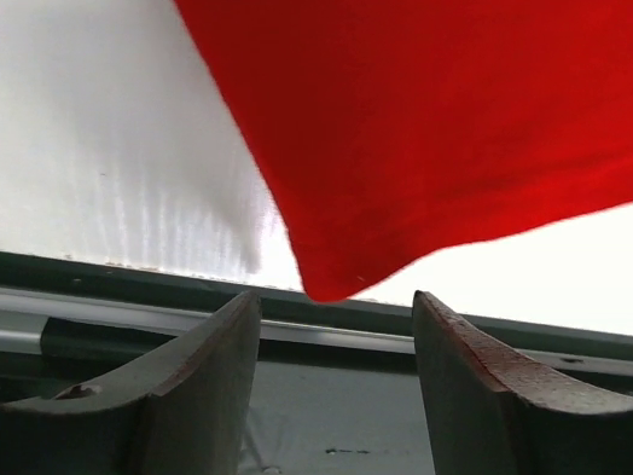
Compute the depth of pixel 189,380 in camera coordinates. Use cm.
I'd say 7.9 centimetres.
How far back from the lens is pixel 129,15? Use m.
0.103 metres or so.
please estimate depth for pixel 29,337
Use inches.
I'd say 6.7 inches.
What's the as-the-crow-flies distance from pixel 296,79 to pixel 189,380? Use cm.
~6.8 centimetres
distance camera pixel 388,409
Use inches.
The depth is 8.5 inches.
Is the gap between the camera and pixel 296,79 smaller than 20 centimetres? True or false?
True.
